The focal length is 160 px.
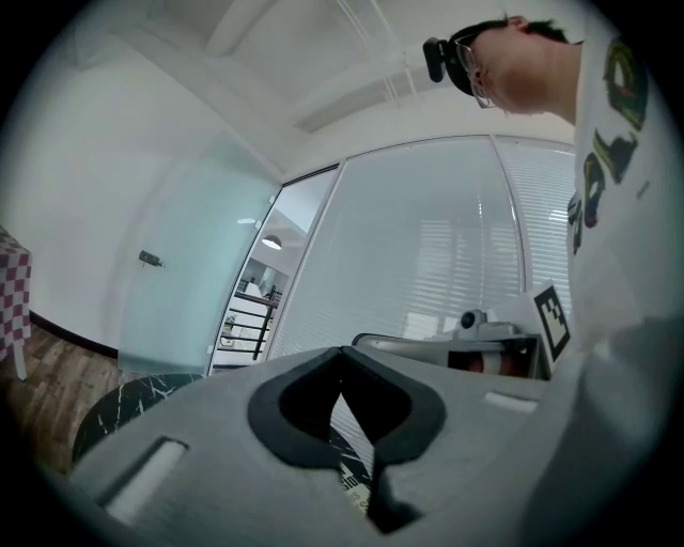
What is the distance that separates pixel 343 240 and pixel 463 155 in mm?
1018

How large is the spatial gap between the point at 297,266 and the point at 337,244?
1.030 feet

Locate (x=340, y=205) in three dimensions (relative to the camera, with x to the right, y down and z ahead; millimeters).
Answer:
(-21, -511, 1199)

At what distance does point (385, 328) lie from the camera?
0.73 m

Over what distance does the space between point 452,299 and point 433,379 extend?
2.338ft

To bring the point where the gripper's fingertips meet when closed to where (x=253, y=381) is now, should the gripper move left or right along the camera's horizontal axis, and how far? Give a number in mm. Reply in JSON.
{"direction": "left", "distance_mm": 51}

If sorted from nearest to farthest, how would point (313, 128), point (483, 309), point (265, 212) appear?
point (483, 309) < point (265, 212) < point (313, 128)

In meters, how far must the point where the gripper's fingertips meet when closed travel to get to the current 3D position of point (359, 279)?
0.78

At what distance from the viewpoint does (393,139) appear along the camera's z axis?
1176mm

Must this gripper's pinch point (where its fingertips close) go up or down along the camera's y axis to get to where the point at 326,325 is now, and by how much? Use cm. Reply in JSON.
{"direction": "down", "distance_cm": 25.3}

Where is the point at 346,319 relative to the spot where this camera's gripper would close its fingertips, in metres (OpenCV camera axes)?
(0.012, 0.206, 0.726)

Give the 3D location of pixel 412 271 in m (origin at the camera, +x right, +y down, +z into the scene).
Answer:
(0.337, 0.003, 0.754)

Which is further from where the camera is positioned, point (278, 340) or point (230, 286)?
point (230, 286)

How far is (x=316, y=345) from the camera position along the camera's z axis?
866 mm

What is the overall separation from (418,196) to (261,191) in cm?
153.6

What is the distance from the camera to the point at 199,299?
1187mm

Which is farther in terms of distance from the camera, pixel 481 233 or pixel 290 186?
pixel 290 186

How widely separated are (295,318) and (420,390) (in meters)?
1.03

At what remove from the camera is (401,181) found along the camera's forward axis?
38.61 inches

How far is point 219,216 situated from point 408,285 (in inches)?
64.86

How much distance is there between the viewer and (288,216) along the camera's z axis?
1885 millimetres

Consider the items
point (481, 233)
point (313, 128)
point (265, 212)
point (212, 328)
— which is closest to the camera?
point (481, 233)

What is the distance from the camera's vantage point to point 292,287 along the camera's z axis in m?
1.04

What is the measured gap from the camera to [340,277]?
952 millimetres

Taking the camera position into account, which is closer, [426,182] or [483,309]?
[483,309]

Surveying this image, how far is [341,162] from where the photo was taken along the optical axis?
4.645 feet

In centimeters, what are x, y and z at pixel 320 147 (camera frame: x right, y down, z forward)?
(-31.3, -168.1, 187.0)
